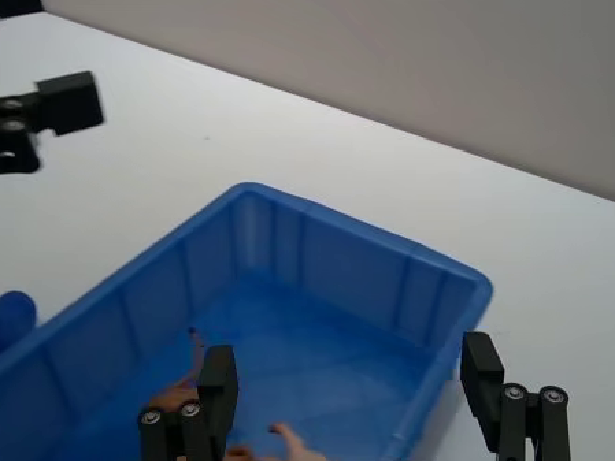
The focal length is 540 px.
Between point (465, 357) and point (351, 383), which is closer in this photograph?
point (465, 357)

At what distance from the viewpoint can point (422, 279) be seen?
0.318m

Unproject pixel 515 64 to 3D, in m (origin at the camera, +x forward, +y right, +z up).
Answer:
(0.484, 0.192, 0.153)

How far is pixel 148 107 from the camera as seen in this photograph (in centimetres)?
59.6

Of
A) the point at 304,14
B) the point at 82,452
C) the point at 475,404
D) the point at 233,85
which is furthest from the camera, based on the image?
the point at 233,85

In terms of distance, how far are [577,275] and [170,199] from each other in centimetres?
34.0

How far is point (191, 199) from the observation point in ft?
1.551

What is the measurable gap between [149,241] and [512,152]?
355mm

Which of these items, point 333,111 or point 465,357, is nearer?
point 465,357

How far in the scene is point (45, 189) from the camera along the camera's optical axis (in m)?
0.478

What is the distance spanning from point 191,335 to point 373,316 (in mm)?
118

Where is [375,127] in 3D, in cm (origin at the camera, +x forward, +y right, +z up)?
(58.2, 7.5, 11.2)

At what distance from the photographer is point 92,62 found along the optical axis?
683 millimetres

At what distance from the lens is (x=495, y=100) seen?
0.513 meters

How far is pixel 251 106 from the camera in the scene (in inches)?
23.89

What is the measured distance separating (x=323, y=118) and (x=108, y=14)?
39.3 centimetres

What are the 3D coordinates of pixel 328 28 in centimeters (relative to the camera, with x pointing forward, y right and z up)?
(57.5, 2.2, 21.9)

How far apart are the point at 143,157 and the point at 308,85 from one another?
21.8 cm

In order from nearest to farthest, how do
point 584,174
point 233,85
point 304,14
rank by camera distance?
point 584,174 → point 304,14 → point 233,85

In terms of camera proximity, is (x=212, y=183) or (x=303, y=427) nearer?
(x=303, y=427)

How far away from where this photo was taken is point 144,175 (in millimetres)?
497

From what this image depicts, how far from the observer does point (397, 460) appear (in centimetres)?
21.9

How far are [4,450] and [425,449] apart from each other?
0.695 feet
